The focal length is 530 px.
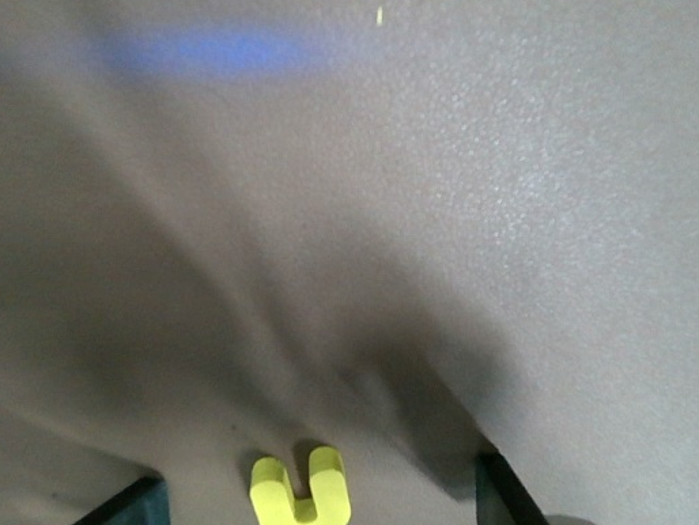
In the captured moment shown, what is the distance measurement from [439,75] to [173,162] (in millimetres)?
52

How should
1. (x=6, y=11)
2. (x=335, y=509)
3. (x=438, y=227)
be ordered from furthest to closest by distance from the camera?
(x=335, y=509) → (x=438, y=227) → (x=6, y=11)

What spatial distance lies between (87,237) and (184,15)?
4.5cm

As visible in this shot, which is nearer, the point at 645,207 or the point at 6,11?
the point at 6,11

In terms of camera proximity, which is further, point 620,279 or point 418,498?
point 418,498

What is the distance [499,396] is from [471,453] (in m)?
0.02

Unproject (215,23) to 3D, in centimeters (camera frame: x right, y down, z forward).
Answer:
(-2.3, -4.1, 8.9)

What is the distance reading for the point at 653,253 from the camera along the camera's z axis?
0.12 m

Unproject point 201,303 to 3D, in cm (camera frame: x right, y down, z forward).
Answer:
(-3.1, 0.9, 11.1)

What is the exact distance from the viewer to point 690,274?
0.12 metres

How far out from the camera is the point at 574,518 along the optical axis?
0.497ft

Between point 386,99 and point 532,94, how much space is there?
0.092 feet

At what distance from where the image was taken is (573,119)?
10.2 cm

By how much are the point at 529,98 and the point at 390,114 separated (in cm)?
2.7

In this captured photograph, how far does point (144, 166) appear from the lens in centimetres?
9.8

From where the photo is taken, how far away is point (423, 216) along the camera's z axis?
0.11 m

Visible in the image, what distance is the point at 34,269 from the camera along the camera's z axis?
104 millimetres

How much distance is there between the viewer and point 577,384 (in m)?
0.13

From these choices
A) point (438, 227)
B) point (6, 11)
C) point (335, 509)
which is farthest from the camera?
point (335, 509)

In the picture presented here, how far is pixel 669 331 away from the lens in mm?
126

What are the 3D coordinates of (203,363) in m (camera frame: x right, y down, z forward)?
(-0.032, 0.022, 0.117)

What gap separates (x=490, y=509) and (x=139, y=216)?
10.7 centimetres
